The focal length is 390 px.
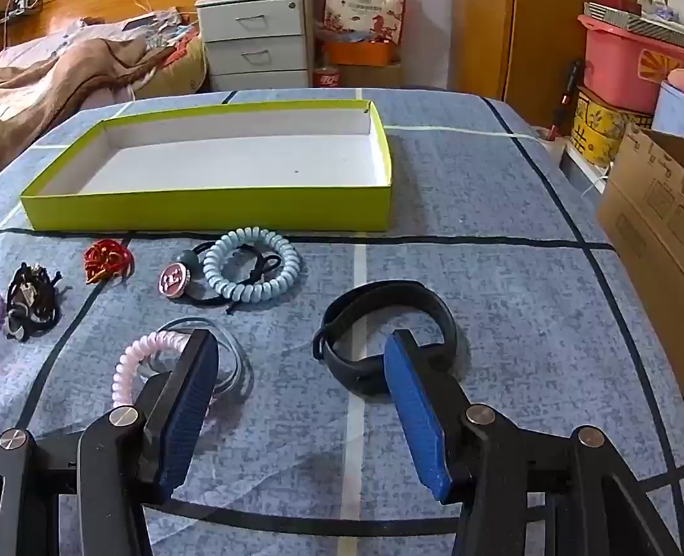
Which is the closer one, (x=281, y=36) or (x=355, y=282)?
(x=355, y=282)

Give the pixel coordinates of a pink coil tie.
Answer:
(143, 353)

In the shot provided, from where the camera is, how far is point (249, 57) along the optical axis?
1.222m

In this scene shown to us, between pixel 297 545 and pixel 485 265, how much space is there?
0.571ft

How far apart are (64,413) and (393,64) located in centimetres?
168.2

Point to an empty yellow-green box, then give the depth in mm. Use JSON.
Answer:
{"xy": [204, 207], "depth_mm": 224}

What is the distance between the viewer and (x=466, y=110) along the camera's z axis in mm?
388

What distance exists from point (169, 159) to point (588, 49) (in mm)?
1058

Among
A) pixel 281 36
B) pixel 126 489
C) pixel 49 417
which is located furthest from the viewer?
pixel 281 36

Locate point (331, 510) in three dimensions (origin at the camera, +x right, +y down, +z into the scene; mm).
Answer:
(-2, 86, 126)

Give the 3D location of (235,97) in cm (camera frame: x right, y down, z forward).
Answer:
(-12.5, -21.5, 42.0)

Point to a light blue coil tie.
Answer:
(251, 275)

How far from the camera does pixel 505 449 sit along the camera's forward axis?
71 mm

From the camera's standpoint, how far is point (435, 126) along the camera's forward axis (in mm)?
356

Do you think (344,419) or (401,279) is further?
(401,279)

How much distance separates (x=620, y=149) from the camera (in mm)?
545

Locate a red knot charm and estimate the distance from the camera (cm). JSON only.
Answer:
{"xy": [108, 260], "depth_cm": 20.9}

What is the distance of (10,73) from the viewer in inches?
43.14

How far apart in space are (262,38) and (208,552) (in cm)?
142.8

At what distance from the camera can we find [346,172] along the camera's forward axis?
0.955 ft

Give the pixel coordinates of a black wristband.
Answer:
(383, 342)

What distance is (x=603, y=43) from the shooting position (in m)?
0.681
